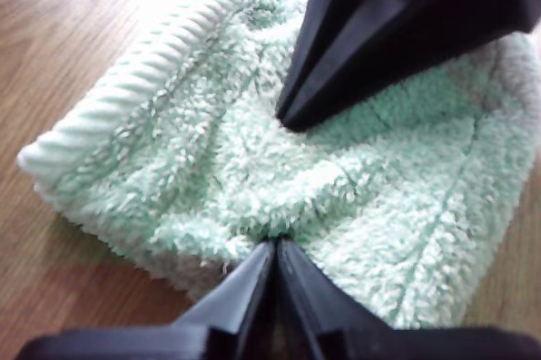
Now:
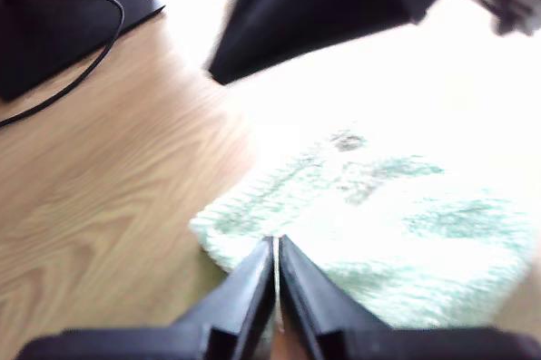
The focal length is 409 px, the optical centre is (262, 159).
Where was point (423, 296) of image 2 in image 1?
[395, 216]
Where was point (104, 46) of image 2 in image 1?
out of view
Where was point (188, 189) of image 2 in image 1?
[12, 110]
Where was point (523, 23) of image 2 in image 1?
moved
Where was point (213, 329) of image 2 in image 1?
on the gripper
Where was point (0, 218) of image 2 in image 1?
out of view
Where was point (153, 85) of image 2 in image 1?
out of view
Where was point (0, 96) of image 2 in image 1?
out of view
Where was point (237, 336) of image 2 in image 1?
on the gripper
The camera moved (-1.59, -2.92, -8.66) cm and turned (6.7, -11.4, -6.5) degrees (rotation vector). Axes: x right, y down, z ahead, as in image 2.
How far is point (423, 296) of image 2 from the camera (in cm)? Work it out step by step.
Match in image 1: (395, 216)
Lens distortion: small
With the camera's turn undone = (395, 216) rotated by (-6.7, 11.4, 6.5) degrees = (486, 295)
Disparity in x = 486 - 423 = 63 px
Pixels from centre = 486 - 262 = 224 px
Depth = (focal length × move right - pixels from centre × move ahead) / disparity = (409 × (-1.59) - 224 × (-8.66)) / 63 = (-650.31 - (-1939.84)) / 63 = 1289.53 / 63 = 20.5 cm
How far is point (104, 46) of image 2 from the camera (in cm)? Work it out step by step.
Match in image 1: out of view, so can't triangulate
Depth ≈ 38.7 cm
